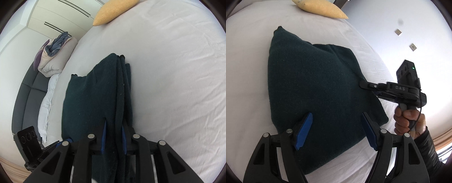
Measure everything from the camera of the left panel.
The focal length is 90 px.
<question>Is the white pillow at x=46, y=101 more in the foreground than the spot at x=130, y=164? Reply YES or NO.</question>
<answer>NO.</answer>
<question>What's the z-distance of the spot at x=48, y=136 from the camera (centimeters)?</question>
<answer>57.7cm, roughly.</answer>
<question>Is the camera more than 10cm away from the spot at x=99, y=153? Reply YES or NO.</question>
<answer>NO.</answer>
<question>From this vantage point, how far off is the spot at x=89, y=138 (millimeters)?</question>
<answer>It's about 72mm away.</answer>
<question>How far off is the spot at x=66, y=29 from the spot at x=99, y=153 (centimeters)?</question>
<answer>Approximately 218.0cm.</answer>
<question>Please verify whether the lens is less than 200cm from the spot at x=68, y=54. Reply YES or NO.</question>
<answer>YES.</answer>
